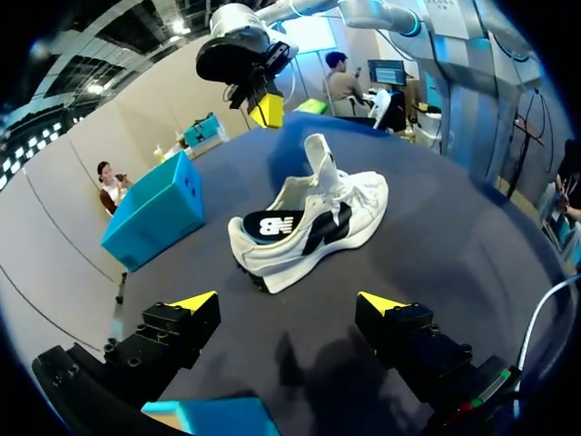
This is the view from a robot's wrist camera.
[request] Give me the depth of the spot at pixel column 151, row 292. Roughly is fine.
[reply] The camera is 35 cm from the spot at pixel column 151, row 292.
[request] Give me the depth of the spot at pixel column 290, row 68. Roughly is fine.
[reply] The camera is 168 cm from the spot at pixel column 290, row 68.
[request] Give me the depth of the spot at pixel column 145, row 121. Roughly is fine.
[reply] The camera is 170 cm from the spot at pixel column 145, row 121.
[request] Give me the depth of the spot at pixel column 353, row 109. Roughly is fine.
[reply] The camera is 168 cm from the spot at pixel column 353, row 109.
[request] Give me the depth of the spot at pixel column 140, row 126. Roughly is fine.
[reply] The camera is 171 cm from the spot at pixel column 140, row 126.
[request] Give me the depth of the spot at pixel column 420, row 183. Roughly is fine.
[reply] The camera is 35 cm from the spot at pixel column 420, row 183.
